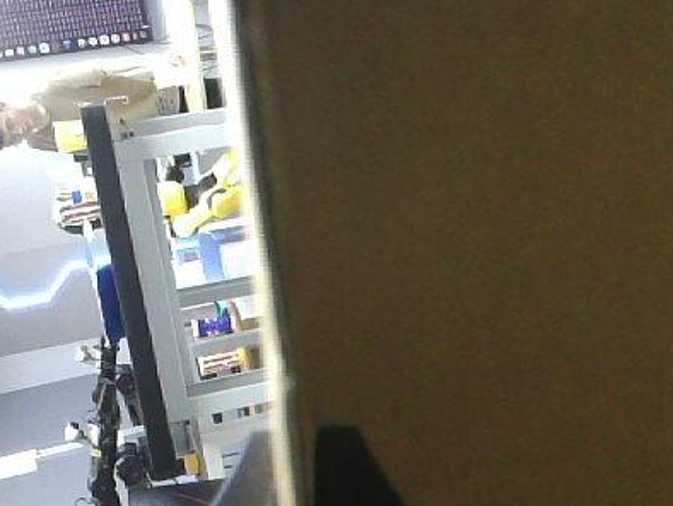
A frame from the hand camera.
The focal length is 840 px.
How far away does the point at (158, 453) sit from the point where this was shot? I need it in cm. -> 176.3 centimeters.
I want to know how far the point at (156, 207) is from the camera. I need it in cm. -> 173.8 centimeters.
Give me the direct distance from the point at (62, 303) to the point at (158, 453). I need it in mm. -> 3563 millimeters.
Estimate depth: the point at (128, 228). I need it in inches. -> 67.1 inches.
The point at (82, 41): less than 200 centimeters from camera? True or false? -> False.
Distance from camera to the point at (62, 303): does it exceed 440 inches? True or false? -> False.
